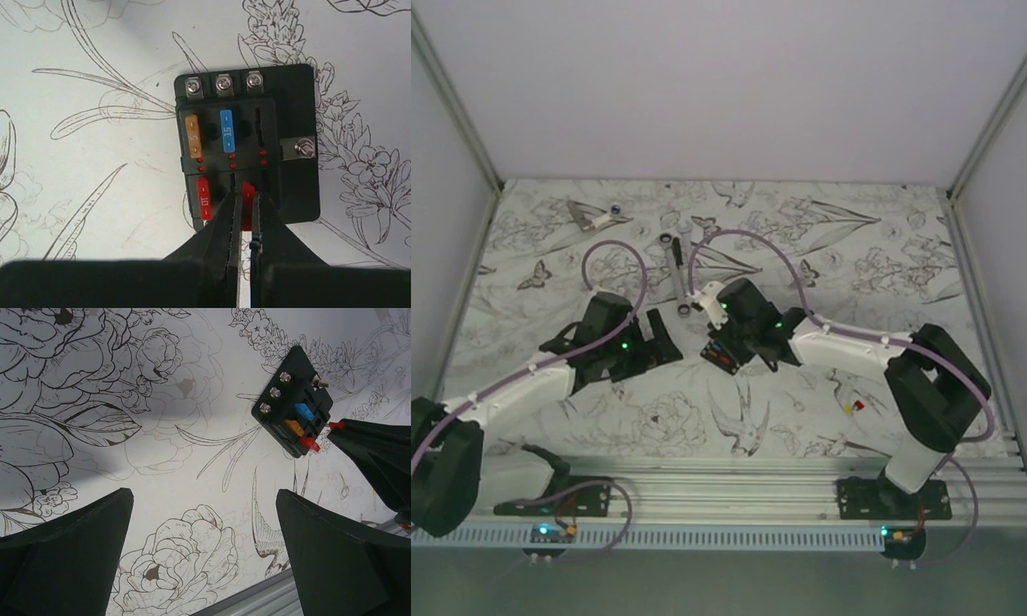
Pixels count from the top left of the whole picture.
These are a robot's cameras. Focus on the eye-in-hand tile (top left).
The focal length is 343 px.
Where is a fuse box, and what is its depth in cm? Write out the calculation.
Location: (245, 140)
Edge pixels: (180, 153), (316, 142)
Size in pixels = √((316 - 180)² + (153 - 142)²) = 136 px
True size ≈ 7.0 cm
Distance = focal length × true size / size in pixels = 343 × 7.0 / 136 = 17.7 cm
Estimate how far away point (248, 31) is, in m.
0.17
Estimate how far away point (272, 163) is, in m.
0.17
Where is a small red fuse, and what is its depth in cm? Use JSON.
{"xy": [248, 193], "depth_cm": 13.9}
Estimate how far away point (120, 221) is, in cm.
18.9
